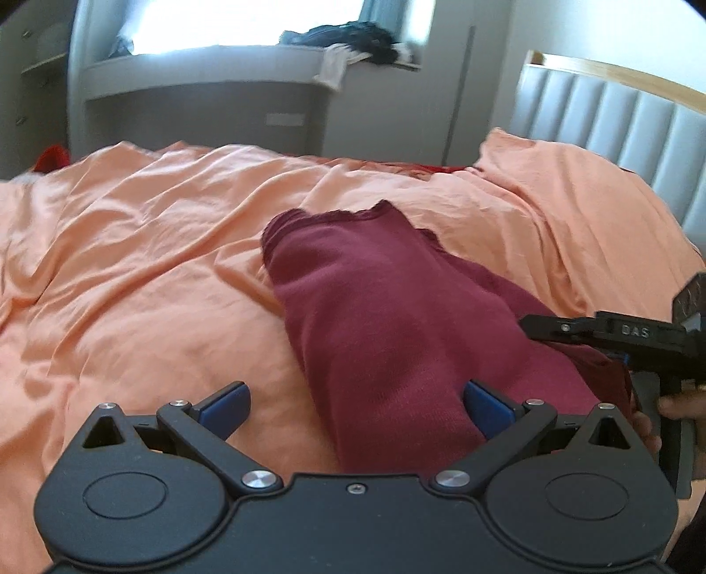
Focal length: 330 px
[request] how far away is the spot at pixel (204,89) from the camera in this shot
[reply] The spot at pixel (204,89) sits about 158.2 cm away.
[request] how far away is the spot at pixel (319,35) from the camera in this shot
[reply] The spot at pixel (319,35) sits about 125.9 cm away.
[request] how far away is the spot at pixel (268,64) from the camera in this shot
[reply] The spot at pixel (268,64) sits about 125.2 cm away.
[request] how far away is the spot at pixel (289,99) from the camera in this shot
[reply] The spot at pixel (289,99) sits about 180.9 cm away.
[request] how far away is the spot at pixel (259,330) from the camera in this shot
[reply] The spot at pixel (259,330) sits about 19.3 cm away.
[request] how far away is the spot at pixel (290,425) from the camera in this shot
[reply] The spot at pixel (290,425) sits about 14.4 cm away.
